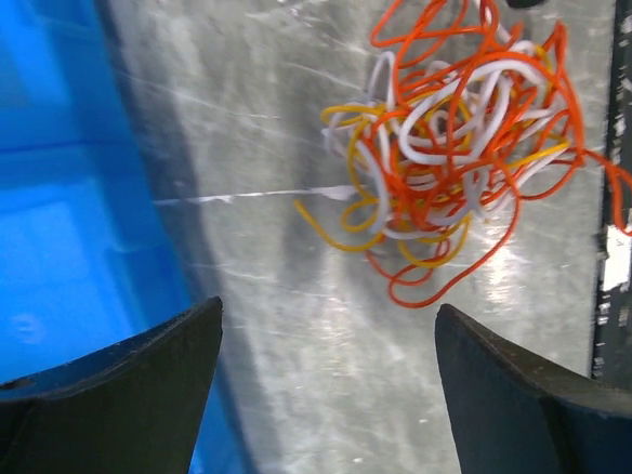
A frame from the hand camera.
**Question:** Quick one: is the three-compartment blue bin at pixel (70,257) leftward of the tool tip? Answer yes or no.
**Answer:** Yes.

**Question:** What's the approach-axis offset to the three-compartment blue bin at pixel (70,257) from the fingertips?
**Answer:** Something like 6.0 centimetres.

